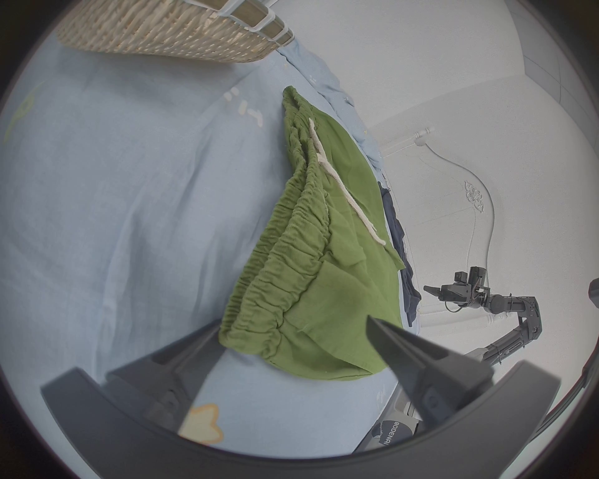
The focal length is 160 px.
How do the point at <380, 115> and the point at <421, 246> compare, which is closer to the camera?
point at <421, 246>
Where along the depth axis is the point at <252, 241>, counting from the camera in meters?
0.109
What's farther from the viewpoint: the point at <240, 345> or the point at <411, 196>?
point at <411, 196>
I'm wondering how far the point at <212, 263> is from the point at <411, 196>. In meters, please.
1.240
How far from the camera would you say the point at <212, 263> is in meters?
0.083
